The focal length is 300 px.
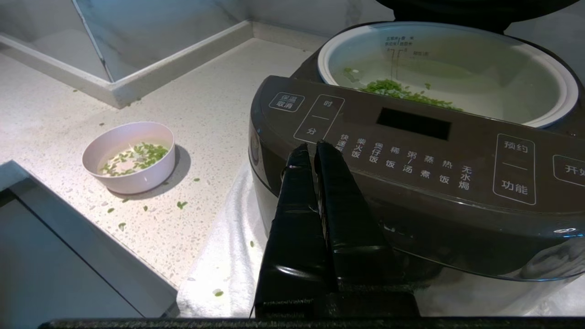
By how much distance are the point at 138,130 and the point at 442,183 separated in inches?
17.17

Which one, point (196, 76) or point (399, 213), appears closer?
point (399, 213)

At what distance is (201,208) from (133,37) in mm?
374

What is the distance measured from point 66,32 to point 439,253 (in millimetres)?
657

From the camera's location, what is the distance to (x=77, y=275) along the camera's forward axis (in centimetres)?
66.1

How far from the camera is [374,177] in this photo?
0.156 m

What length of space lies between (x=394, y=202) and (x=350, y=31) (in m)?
0.276

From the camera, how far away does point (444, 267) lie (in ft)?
0.527

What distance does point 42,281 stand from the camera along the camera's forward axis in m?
0.606

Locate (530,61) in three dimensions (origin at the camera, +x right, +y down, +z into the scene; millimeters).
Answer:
(251, -110, 301)

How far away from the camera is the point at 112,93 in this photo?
0.535 metres

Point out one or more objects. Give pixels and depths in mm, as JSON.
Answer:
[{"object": "bowl", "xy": [130, 158], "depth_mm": 438}]

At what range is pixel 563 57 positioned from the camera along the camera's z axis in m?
0.488

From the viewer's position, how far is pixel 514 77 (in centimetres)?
32.7

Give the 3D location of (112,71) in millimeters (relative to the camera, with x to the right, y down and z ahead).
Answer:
(-320, -173, 530)

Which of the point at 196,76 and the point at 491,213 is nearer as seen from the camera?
the point at 491,213

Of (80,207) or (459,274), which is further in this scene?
(80,207)

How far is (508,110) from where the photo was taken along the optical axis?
0.334 metres
